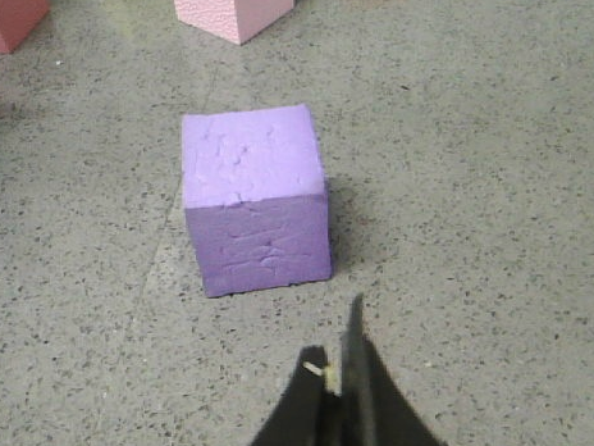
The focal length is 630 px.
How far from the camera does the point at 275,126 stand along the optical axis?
0.284 metres

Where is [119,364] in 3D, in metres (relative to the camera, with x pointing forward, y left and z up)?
(0.275, 0.075, -0.060)

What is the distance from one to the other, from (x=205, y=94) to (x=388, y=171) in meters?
0.134

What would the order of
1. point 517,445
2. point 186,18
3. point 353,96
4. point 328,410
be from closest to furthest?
1. point 328,410
2. point 517,445
3. point 353,96
4. point 186,18

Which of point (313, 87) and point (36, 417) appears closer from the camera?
point (36, 417)

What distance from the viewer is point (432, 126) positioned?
36.8 cm

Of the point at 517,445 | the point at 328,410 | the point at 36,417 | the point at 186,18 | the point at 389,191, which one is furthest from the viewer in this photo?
the point at 186,18

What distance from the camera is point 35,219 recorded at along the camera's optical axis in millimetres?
337

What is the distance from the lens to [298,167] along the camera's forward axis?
0.869ft

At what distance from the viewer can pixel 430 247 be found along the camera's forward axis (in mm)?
306

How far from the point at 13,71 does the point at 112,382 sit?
0.848ft

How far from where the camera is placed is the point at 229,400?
0.260 m

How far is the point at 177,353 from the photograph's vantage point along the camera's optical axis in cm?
27.7

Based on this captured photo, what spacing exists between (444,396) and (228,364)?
91 mm

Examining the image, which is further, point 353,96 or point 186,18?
point 186,18

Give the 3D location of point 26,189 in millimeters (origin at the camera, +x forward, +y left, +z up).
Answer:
(353, 147, 19)

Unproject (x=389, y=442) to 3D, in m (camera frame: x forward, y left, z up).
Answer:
(0.080, -0.012, -0.028)

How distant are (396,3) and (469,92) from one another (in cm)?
11.9

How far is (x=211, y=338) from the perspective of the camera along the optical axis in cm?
28.0

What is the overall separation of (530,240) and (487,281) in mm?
35

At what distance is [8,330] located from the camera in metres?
0.291

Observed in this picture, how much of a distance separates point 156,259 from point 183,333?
0.047 m

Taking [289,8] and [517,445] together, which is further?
[289,8]
